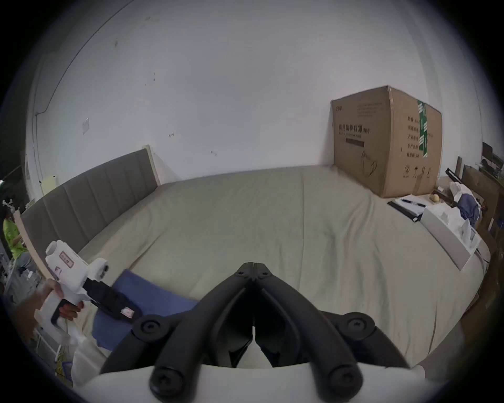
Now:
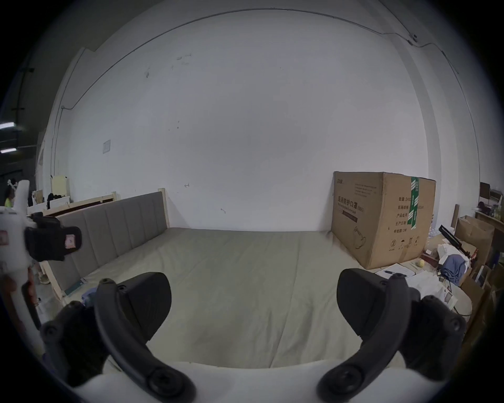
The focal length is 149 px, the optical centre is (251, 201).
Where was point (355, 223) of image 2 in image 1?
[362, 148]
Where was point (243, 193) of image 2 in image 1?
[233, 130]
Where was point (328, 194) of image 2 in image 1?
[327, 124]
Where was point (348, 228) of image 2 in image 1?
[355, 156]
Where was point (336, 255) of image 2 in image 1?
[345, 183]
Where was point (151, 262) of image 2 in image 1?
[139, 219]
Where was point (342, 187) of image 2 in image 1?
[343, 113]
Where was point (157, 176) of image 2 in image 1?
[139, 135]
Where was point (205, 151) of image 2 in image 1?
[186, 95]
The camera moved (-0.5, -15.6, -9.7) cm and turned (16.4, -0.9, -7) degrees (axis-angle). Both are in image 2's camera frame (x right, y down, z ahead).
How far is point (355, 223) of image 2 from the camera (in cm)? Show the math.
Match in image 1: (362, 148)
Lens distortion: too large to triangulate
Depth by eye ≈ 75.9 cm
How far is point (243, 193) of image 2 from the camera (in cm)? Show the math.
Match in image 1: (233, 130)
Lens distortion: too large to triangulate
Depth by eye ≈ 120.6 cm
